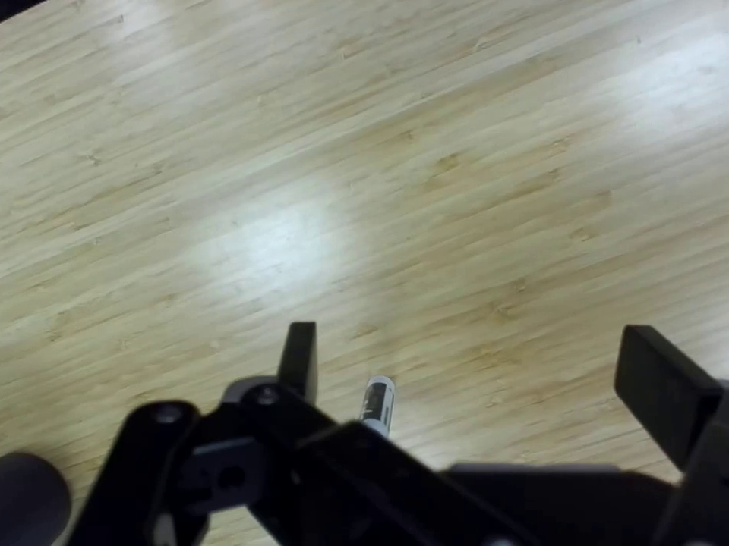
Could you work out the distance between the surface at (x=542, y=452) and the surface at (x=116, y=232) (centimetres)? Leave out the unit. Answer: 30.4
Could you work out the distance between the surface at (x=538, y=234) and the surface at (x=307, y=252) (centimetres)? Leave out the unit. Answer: 14.0
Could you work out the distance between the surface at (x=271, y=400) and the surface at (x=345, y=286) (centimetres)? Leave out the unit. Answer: 23.5
